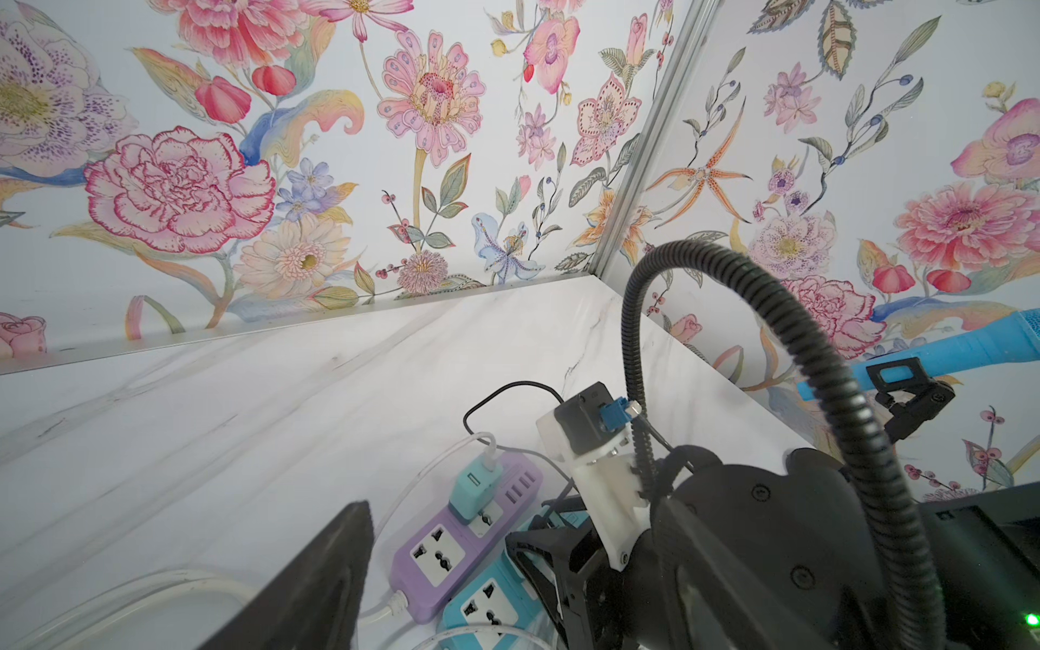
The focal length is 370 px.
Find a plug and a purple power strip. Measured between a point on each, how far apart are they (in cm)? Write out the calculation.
Plug: pixel (478, 479), depth ≈ 30.7 cm
Purple power strip: pixel (460, 543), depth ≈ 30.6 cm
Gap in the image plane ≈ 5.1 cm
Depth gap = 30.7 - 30.6 = 0.1 cm
Distance = √(gap in the image plane² + depth gap²) = √(5.1² + 0.1²) = 5.1 cm
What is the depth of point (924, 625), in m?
0.092
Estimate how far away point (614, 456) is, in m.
0.219
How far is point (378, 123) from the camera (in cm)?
46.5
